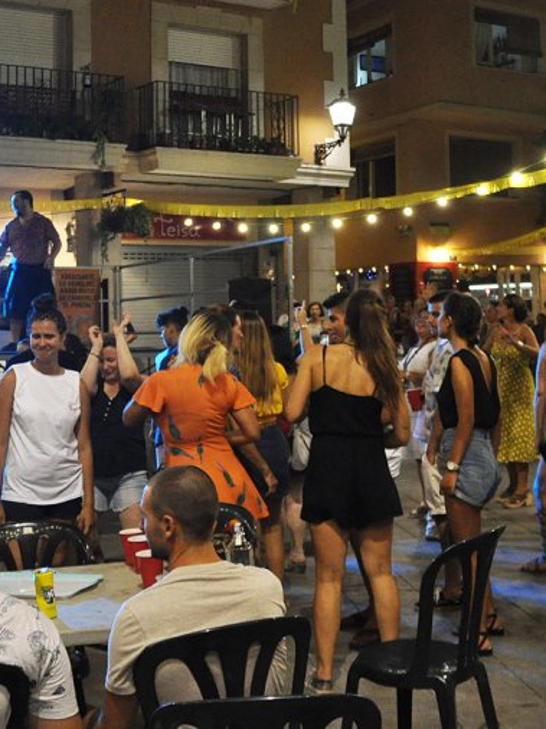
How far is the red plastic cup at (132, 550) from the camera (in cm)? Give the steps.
Endpoints: (128, 533), (135, 572)
Real size ≈ 14.6 cm
Size in the image = √((135 − 128)² + (572 − 533)²) = 40 px
Focal length ≈ 1030 px
Distance = focal length × real size / size in the image = 1030 × 14.6 / 40 = 375.9 cm
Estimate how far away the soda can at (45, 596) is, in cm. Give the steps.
Endpoints: (46, 567), (49, 618)
Real size ≈ 16.8 cm
Size in the image = √((49 − 46)² + (618 − 567)²) = 51 px
Distance = focal length × real size / size in the image = 1030 × 16.8 / 51 = 339.3 cm
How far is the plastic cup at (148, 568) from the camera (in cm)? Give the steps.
Endpoints: (149, 549), (149, 587)
Real size ≈ 13.3 cm
Size in the image = 587 − 549 = 38 px
Distance = focal length × real size / size in the image = 1030 × 13.3 / 38 = 360.5 cm
